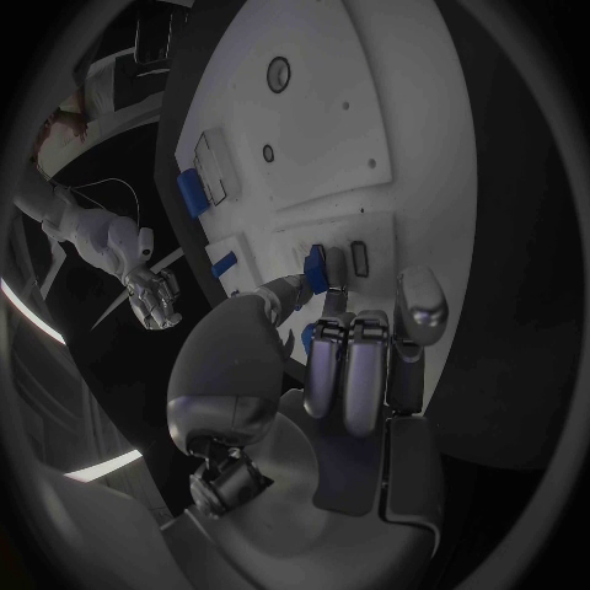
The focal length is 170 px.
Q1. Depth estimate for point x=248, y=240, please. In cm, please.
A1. Around 21.0 cm.

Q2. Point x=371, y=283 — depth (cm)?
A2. It's 11.8 cm away.

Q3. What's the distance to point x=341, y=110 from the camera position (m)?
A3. Close to 0.070 m.

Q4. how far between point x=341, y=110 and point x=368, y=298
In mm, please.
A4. Straight line: 114 mm.

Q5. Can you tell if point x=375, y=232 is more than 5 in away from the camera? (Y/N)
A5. N

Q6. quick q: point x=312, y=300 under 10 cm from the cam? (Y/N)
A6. N

